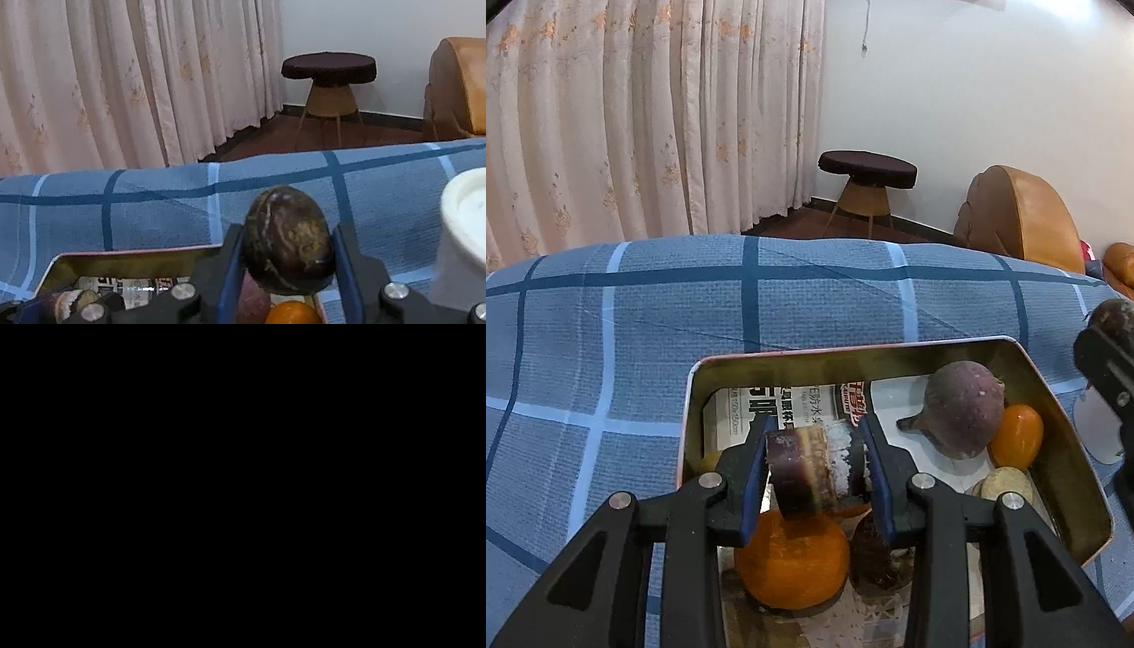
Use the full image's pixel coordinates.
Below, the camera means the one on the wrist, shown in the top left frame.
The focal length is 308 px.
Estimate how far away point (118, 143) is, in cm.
125.7
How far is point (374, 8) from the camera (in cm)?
202.2
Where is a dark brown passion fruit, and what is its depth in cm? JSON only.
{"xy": [289, 239], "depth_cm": 10.2}
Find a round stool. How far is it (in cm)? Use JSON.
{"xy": [329, 77], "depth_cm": 183.4}
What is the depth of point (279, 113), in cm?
254.6
